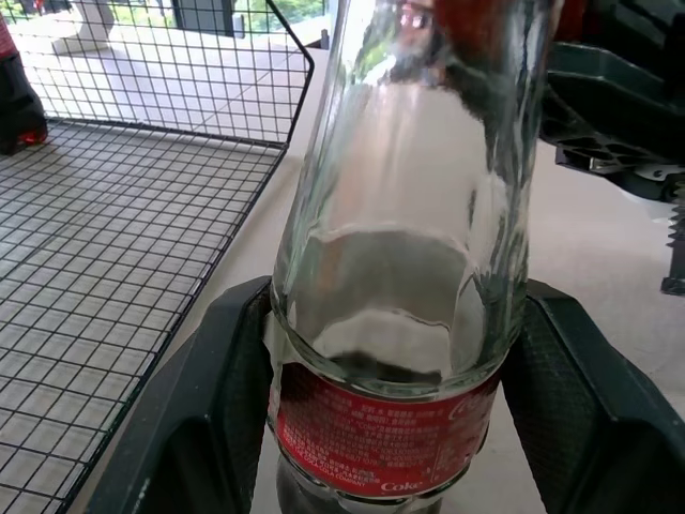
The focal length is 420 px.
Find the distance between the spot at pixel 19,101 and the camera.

Roughly 296 mm

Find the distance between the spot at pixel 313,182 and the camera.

Roughly 71 mm

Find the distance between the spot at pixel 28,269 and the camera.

Roughly 226 mm

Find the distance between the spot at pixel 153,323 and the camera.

Roughly 204 mm

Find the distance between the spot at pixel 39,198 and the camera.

Roughly 275 mm

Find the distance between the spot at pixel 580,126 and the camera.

Roughly 85 mm

